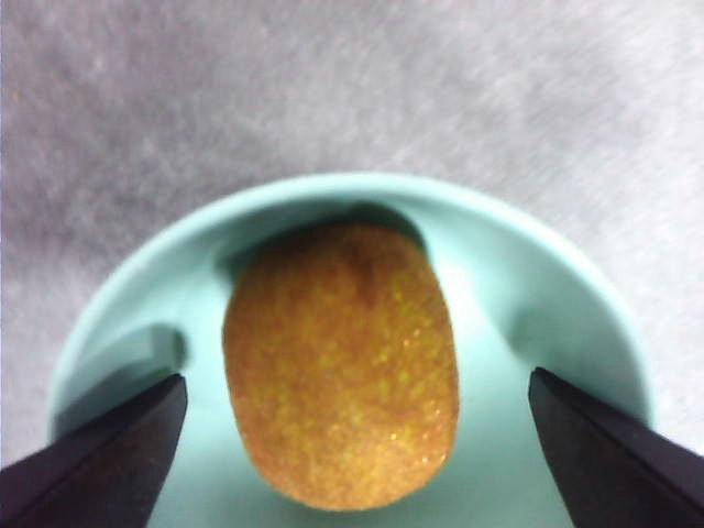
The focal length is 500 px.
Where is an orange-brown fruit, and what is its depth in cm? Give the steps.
Position in the image: (340, 363)
Opposite edges: (228, 385), (454, 351)
Size in the image = √((454 − 228)² + (385 − 351)²) = 229 px
Real size ≈ 5.2 cm
Distance = focal length × real size / size in the image = 500 × 5.2 / 229 = 11.4 cm
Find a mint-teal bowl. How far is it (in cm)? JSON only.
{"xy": [550, 252], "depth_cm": 12.1}
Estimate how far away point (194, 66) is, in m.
0.131
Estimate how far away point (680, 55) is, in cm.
13.4
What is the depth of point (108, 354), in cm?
10.2
